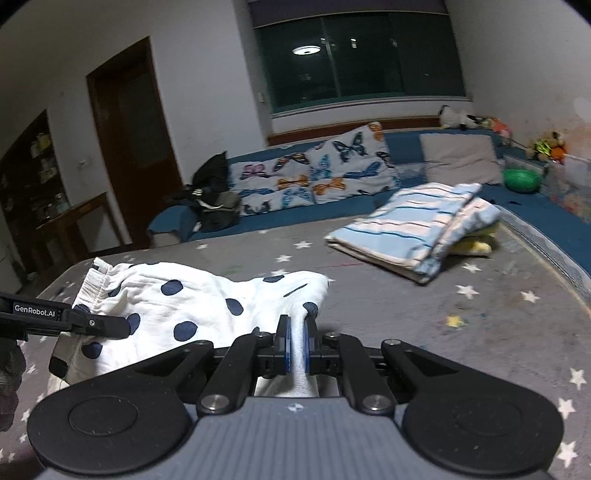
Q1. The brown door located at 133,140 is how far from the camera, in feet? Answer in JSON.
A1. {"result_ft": 7.2}

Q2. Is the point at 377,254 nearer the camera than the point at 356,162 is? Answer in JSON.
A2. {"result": true}

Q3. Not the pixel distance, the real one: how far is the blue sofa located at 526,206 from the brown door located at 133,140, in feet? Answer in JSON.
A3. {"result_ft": 10.4}

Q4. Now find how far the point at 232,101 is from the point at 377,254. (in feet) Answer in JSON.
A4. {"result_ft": 6.5}

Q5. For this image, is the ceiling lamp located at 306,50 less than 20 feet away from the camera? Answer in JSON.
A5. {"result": true}

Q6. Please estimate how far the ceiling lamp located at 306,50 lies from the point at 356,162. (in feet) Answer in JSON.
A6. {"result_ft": 4.8}

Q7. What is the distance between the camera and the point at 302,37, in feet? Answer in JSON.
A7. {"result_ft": 6.7}

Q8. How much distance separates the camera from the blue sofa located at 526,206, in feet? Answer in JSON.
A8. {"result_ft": 3.5}

